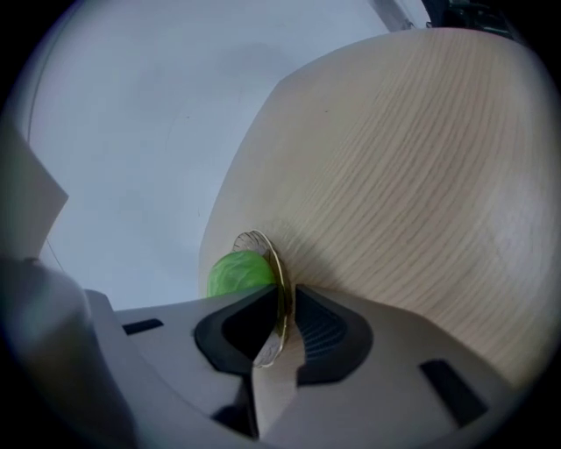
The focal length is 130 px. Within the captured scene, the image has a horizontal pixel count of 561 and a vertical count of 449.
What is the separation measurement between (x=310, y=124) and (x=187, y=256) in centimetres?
95.7

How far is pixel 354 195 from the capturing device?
9.5 cm

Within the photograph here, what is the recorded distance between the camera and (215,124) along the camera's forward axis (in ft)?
1.405

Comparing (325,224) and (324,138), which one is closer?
(325,224)

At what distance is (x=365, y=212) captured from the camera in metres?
0.085

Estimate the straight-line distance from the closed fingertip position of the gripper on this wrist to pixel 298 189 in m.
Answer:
0.104

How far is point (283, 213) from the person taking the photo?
161 millimetres

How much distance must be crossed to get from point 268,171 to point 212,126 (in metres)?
0.444

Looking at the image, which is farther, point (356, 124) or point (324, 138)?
point (324, 138)

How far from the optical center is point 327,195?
0.116 meters

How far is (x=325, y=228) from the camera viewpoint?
0.361ft

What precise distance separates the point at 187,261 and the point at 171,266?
0.131m

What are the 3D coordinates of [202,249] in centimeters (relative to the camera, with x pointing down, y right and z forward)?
(14.2, -42.2, 63.5)

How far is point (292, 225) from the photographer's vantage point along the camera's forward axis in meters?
0.144

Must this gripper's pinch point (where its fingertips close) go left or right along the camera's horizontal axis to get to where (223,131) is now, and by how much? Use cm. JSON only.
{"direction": "left", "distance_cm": 23.8}

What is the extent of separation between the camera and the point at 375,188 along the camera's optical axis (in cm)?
8.2

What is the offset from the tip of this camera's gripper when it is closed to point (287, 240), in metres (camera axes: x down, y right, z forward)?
(-0.033, 0.013, 0.037)

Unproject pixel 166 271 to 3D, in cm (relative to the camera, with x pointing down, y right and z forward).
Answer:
(35.1, -83.8, 74.1)

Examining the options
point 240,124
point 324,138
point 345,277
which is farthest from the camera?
point 240,124

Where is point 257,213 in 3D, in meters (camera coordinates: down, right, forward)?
(-0.015, -0.042, 0.217)

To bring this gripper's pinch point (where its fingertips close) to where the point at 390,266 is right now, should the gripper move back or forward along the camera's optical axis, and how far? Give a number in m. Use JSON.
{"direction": "back", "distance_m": 0.041}

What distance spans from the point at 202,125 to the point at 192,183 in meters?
0.257

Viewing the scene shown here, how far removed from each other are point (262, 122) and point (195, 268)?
984 millimetres

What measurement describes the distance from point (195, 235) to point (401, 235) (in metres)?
0.855

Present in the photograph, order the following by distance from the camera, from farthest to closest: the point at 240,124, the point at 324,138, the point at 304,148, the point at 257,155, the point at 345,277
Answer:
the point at 240,124 → the point at 257,155 → the point at 304,148 → the point at 324,138 → the point at 345,277

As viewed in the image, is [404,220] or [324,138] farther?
[324,138]

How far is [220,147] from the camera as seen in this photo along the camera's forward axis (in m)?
0.492
